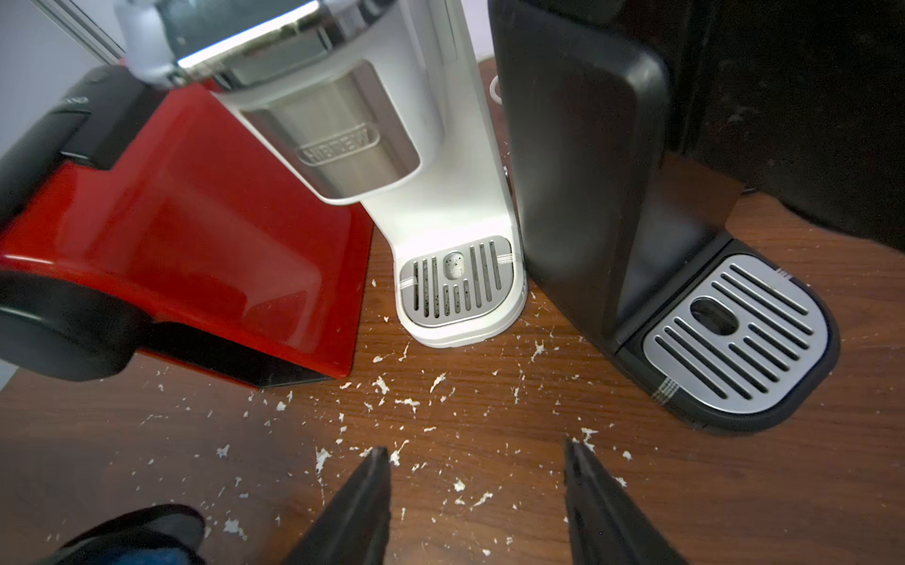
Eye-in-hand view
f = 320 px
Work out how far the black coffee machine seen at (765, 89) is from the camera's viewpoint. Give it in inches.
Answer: Maybe 2.8 inches.
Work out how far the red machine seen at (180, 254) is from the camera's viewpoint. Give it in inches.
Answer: Maybe 7.1 inches.
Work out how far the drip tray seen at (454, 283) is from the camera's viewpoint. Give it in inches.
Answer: Maybe 10.8 inches.
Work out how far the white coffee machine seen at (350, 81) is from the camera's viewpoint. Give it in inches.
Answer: Maybe 4.1 inches.
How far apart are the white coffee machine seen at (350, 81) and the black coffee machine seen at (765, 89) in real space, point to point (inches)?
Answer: That's roughly 4.4 inches.
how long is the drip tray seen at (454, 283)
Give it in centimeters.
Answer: Probably 10.2 centimeters.
